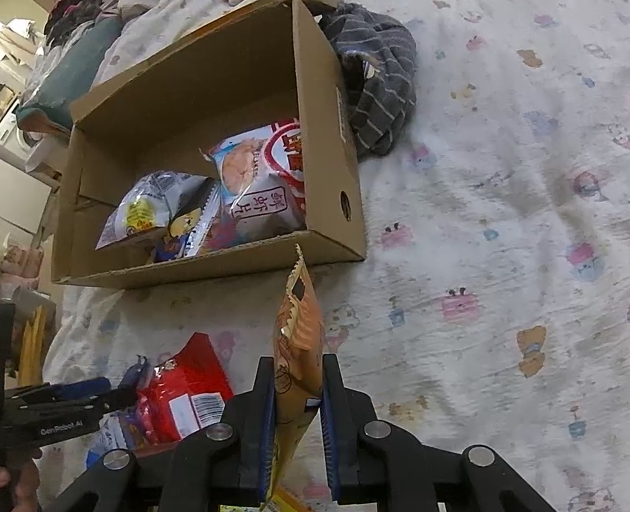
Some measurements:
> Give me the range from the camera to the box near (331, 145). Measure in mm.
202 millimetres.
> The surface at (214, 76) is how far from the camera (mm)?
The depth is 269 millimetres.
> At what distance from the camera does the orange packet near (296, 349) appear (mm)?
I'd estimate 94 millimetres.
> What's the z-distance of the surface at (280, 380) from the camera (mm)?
Estimated at 96 millimetres.
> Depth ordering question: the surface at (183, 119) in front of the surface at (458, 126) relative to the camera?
nope
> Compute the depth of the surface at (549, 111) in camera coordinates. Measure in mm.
Maybe 196 millimetres.
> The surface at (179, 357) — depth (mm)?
I'd estimate 224 millimetres.
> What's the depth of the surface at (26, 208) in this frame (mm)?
The surface at (26, 208) sits about 1926 millimetres away.
